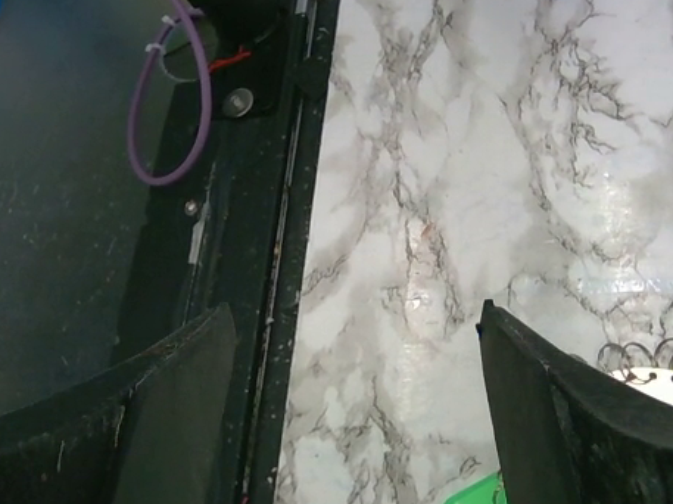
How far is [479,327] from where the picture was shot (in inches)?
13.09

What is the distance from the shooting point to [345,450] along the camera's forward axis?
0.364 m

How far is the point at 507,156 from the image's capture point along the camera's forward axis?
1.304 feet

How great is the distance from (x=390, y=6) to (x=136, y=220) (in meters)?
0.284

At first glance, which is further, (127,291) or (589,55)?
(127,291)

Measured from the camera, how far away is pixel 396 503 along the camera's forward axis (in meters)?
0.340

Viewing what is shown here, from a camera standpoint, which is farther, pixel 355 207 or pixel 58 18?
pixel 58 18

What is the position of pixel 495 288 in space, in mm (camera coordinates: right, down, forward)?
(102, 23, 366)

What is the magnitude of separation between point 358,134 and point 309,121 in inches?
2.03

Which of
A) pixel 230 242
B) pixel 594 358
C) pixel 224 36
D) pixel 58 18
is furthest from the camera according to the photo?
pixel 58 18

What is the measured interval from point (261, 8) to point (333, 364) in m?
0.314

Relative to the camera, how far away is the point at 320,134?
1.550 feet

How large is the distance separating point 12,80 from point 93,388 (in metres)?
0.672

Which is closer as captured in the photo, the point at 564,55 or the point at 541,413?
the point at 541,413

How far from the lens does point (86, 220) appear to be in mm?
526

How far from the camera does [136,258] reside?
1.595 ft

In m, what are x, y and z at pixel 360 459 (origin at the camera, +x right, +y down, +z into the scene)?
(0.015, 0.128, 0.358)

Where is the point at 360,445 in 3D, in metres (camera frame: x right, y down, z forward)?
(0.015, 0.121, 0.361)

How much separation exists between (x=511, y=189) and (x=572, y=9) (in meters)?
0.158

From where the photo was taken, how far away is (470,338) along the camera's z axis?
36.0cm

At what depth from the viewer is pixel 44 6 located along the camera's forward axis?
0.689m

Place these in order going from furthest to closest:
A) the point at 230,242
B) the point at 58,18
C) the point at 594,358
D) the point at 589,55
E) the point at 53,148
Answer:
the point at 58,18, the point at 53,148, the point at 230,242, the point at 589,55, the point at 594,358

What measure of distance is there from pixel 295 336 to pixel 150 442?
31.0 centimetres
